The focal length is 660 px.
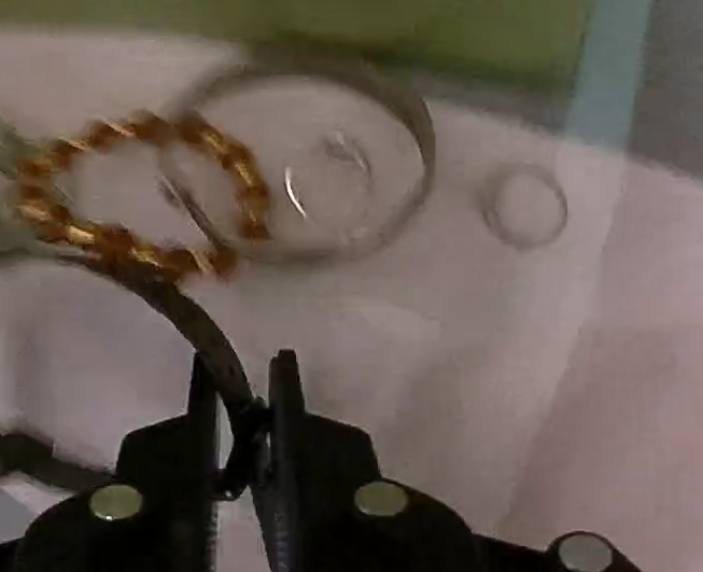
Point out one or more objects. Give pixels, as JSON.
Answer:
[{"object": "gold chain bracelet", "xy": [140, 191]}, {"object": "silver bangle", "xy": [323, 171]}, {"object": "small clear ring", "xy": [525, 206]}]

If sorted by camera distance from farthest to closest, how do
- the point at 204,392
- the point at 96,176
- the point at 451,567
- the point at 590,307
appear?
the point at 96,176 > the point at 590,307 > the point at 204,392 > the point at 451,567

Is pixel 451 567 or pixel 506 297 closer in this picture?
pixel 451 567

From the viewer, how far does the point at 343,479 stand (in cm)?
8.7

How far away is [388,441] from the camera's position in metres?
0.148

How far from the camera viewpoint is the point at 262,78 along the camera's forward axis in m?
0.165

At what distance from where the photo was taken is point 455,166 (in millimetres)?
156

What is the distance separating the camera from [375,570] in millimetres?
75

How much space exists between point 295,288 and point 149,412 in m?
0.047

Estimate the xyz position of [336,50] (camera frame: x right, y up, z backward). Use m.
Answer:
(-0.003, 0.060, -0.162)

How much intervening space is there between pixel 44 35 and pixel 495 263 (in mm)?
148

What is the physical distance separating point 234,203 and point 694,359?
0.118 metres

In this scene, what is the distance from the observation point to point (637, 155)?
0.149m

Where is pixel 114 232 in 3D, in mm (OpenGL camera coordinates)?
(-60, 13, -162)

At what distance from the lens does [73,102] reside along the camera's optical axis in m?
0.172

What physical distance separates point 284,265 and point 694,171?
10.4 centimetres

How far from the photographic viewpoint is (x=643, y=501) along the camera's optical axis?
0.451 ft
